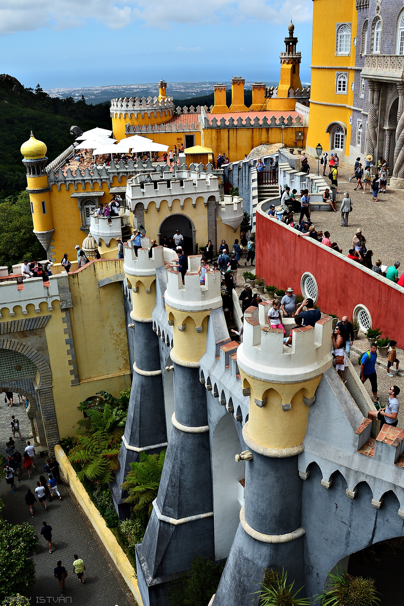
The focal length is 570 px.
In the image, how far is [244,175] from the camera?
3644 centimetres

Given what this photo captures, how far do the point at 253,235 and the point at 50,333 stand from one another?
11.1 m

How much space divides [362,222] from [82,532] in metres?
16.0

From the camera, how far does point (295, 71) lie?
165 ft

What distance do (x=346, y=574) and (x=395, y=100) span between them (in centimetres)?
2297

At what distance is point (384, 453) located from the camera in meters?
9.61

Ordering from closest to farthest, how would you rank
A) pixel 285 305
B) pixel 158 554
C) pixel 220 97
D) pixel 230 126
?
pixel 285 305, pixel 158 554, pixel 230 126, pixel 220 97

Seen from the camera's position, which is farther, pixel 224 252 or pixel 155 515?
pixel 224 252

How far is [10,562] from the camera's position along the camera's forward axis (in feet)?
56.9

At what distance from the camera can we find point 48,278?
2372 cm

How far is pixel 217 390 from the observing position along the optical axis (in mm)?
13734

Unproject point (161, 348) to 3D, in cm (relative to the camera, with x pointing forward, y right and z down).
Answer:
(1914, -138, 152)

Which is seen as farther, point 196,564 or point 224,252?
point 224,252

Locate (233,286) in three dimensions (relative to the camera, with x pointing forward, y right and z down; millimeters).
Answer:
(16266, 887, -471)

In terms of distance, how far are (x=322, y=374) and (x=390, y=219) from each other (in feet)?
45.1

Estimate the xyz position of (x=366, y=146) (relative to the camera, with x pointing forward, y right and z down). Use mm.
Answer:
(30109, 8694, -8264)

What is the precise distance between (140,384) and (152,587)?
644 cm

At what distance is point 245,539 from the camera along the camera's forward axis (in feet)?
39.4

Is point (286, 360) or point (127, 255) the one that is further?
point (127, 255)

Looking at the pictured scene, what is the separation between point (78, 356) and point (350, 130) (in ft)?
67.8

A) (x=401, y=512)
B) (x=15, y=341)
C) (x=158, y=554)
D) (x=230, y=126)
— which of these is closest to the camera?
(x=401, y=512)

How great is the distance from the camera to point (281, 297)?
1858 cm

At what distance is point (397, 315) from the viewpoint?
572 inches
